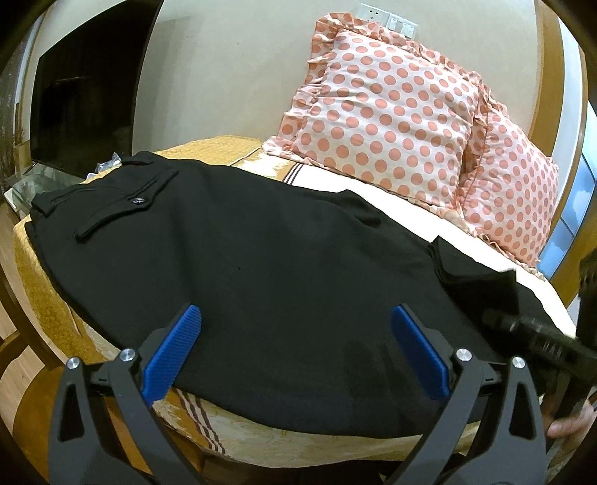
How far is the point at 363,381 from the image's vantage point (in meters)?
0.104

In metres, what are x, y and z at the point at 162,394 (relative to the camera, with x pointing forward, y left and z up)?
(0.058, 0.049, -0.054)

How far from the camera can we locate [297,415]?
8.3 centimetres

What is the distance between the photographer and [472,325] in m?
0.159

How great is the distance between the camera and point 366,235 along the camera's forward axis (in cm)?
21.5

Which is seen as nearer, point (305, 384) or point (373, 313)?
point (305, 384)

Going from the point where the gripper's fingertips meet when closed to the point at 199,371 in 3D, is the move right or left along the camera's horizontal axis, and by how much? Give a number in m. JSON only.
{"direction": "left", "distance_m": 0.046}

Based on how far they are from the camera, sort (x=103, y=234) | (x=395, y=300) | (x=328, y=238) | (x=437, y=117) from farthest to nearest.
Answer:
(x=437, y=117), (x=328, y=238), (x=395, y=300), (x=103, y=234)

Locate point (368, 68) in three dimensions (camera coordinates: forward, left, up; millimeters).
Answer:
(401, -163, 404)

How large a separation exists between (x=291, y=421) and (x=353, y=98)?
1.792 feet

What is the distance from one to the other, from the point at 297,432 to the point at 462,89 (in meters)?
0.718

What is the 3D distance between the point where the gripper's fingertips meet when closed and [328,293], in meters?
0.027

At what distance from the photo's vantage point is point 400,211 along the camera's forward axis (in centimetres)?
39.1

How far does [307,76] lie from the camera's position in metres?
0.497

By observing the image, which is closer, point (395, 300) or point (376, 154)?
point (395, 300)

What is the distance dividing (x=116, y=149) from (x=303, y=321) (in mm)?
748

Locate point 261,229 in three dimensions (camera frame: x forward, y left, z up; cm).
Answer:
(17.5, 2.8, 1.1)

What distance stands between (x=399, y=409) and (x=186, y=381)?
0.109 metres

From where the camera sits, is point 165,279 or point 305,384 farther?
point 165,279

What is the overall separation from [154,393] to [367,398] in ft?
0.323

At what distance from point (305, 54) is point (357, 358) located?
68.5 cm

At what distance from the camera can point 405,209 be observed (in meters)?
0.415

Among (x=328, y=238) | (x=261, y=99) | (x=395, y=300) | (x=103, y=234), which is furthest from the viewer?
(x=261, y=99)

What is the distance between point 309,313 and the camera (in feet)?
0.431

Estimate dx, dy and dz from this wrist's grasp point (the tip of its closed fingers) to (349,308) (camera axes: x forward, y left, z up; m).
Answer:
(0.012, -0.034, -0.007)

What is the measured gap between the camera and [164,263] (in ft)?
0.410

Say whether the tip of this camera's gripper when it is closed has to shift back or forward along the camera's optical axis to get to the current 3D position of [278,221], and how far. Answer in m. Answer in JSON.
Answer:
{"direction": "forward", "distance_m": 0.056}
